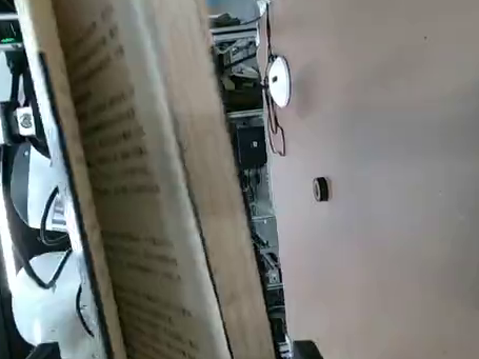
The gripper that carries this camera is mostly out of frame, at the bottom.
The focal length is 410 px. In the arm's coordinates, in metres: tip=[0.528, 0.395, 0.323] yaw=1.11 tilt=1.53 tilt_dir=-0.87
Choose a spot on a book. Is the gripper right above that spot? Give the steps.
Book: at (115, 31)
Where the gripper would land: (180, 344)
Gap right in the image ≈ -0.083 m
Gap up in the image ≈ 0.075 m
Image right, in the arm's axes = (cos(yaw), sin(yaw)) = (cos(1.11), sin(1.11)) = (0.445, 0.896)
Image up, in the arm's axes = (-sin(yaw), cos(yaw)) = (-0.896, 0.445)
Move = gap right × image right + gap up × image up = -0.083 × (0.445, 0.896) + 0.075 × (-0.896, 0.445) = (-0.104, -0.041) m
Target = tip + move = (0.528, 0.395) + (-0.104, -0.041) = (0.424, 0.354) m
Distance to move = √((-0.104)² + (-0.041)²) = 0.112 m
Lined up (within 0.02 m)? 0.112 ≥ 0.02, so no
